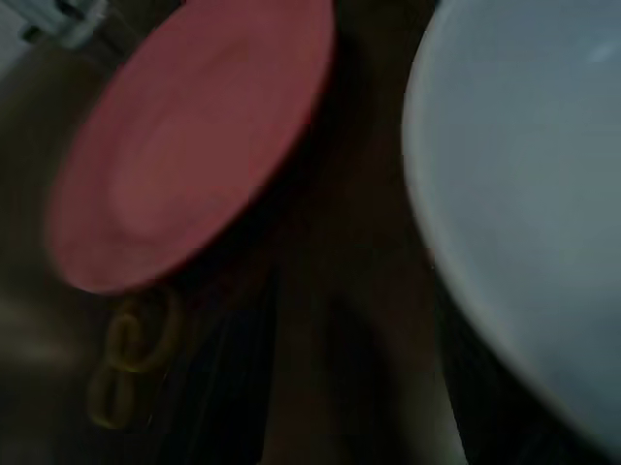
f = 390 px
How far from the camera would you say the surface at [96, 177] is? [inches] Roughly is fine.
The surface at [96, 177] sits about 10 in away.

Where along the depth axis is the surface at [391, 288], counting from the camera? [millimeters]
It's roughly 123 mm from the lens.

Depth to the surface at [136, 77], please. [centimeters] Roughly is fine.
Estimated at 28 cm.

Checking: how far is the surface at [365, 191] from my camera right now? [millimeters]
Depth: 147 mm.

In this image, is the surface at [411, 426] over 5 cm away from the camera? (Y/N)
Y

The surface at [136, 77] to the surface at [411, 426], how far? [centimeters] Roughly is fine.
Straight line: 28 cm.

